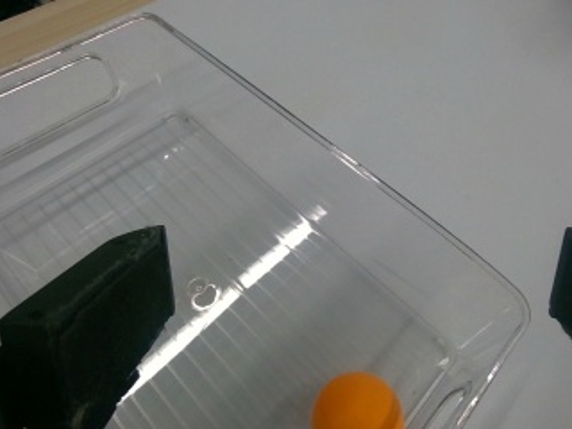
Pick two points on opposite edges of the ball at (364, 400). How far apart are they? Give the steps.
True span ≈ 3.7 cm
Edge pixels: (315, 400), (399, 400)
Span in pixels = 399 - 315 = 84 px
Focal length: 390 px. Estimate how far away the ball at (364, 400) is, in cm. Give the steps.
Depth = focal length × true span / span in pixels = 390 × 3.7 / 84 = 17.2 cm
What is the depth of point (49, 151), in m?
0.268
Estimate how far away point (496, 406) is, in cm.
20.5
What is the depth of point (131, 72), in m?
0.313
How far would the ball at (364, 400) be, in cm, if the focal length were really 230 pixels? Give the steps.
Depth = focal length × true span / span in pixels = 230 × 3.7 / 84 = 10.1 cm
